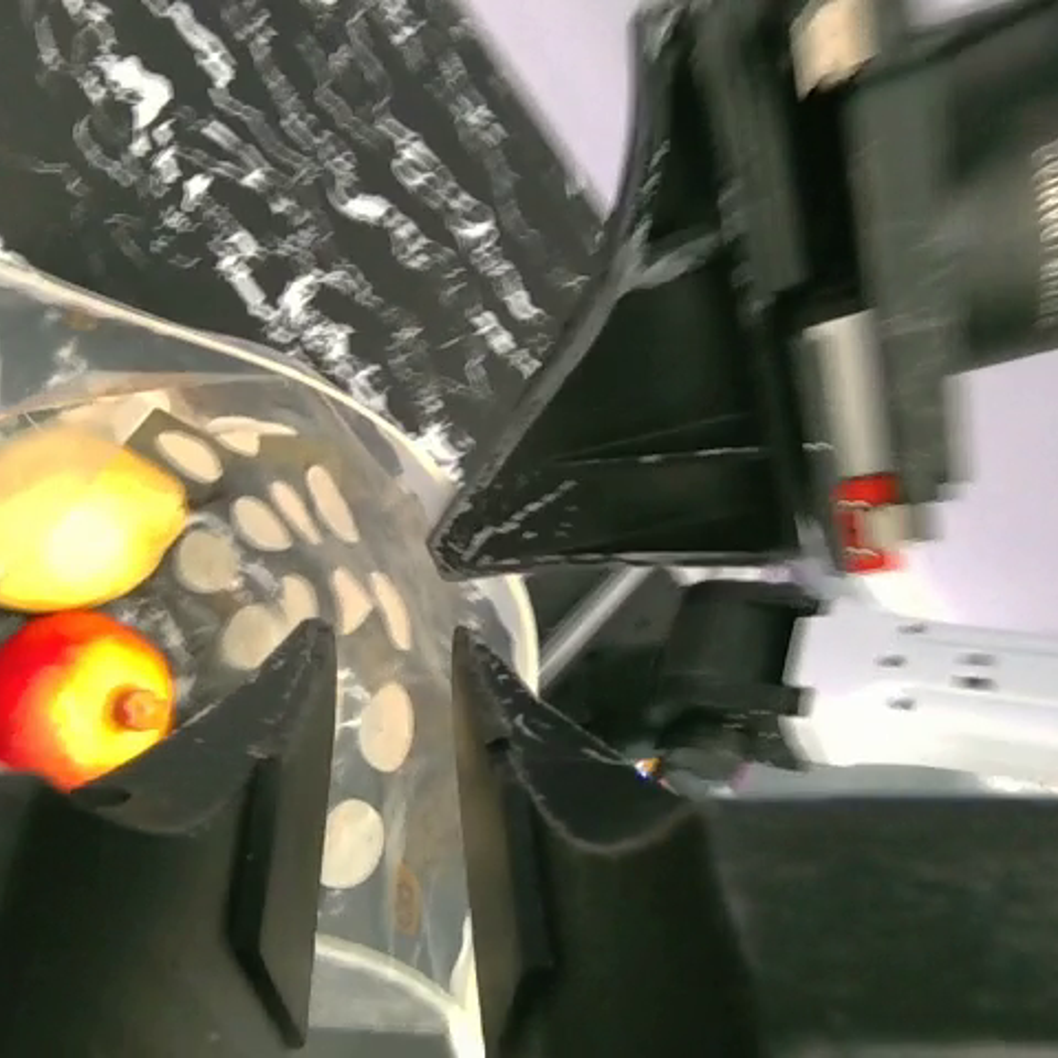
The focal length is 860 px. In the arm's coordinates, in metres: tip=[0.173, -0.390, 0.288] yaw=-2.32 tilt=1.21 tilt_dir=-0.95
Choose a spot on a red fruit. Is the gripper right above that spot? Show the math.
Red fruit: at (76, 695)
Spot straight below the gripper: (147, 723)
Offset right in the image ≈ -0.027 m
Offset up in the image ≈ 0.009 m
Image right, in the arm's axes = (cos(yaw), sin(yaw)) = (cos(-2.32), sin(-2.32)) = (-0.681, -0.732)
Image up, in the arm's axes = (-sin(yaw), cos(yaw)) = (0.732, -0.681)
Move = offset right × image right + offset up × image up = -0.027 × (-0.681, -0.732) + 0.009 × (0.732, -0.681) = (0.025, 0.014) m
New position = tip + move = (0.173, -0.390) + (0.025, 0.014) = (0.198, -0.376) m
Distance to move = √(0.025² + 0.014²) = 0.029 m
Lined up (within 0.02 m)? 0.029 ≥ 0.02, so no
